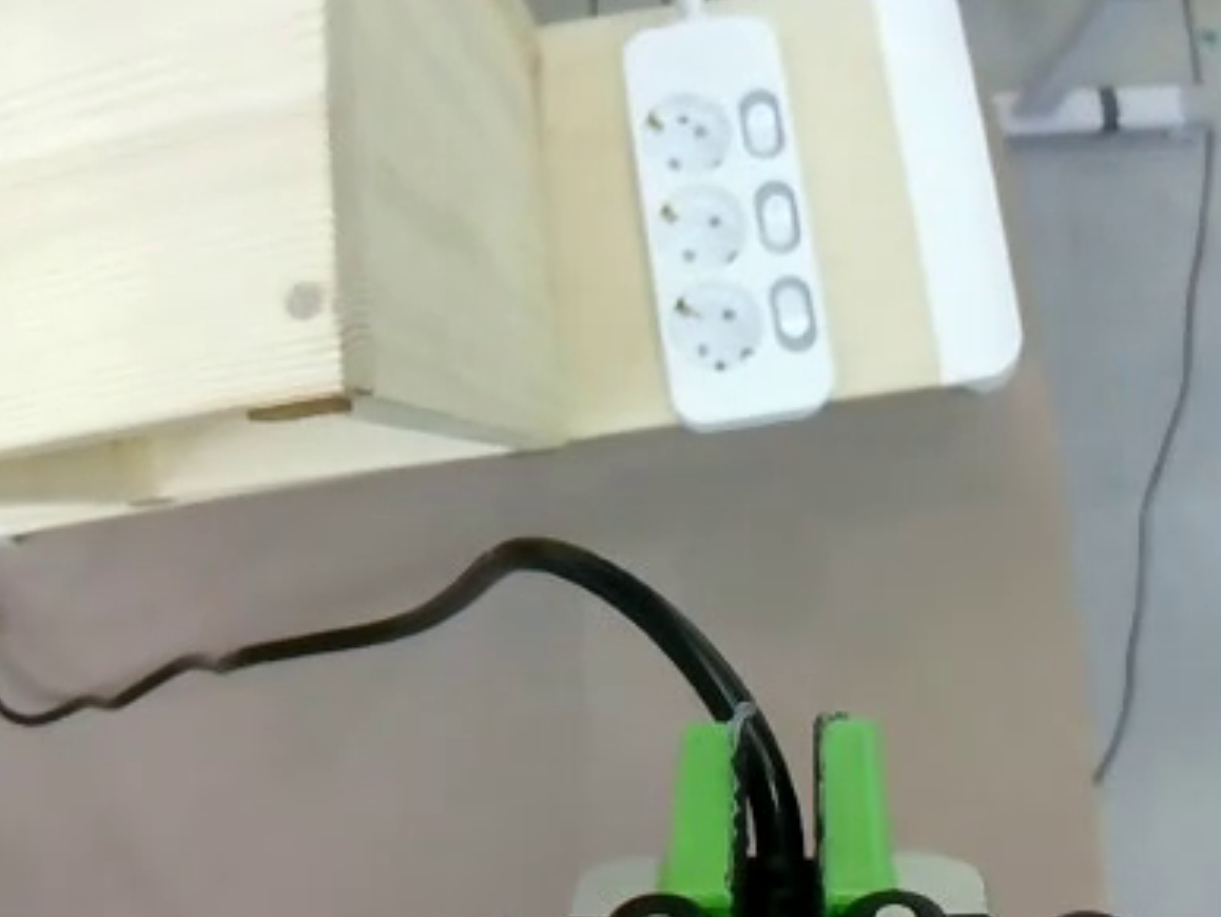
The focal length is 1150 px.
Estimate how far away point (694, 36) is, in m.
0.472
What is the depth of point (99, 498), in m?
0.447
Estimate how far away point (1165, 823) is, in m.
1.466
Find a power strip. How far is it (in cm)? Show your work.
Location: (738, 298)
Edges: (647, 231), (806, 209)
Span in the image = sqrt((806 - 647)**2 + (231 - 209)**2) = 161 px
True span ~ 6.7 cm
Distance from the camera = focal length * true span / span in the image = 1150 * 6.7 / 161 = 47.9 cm
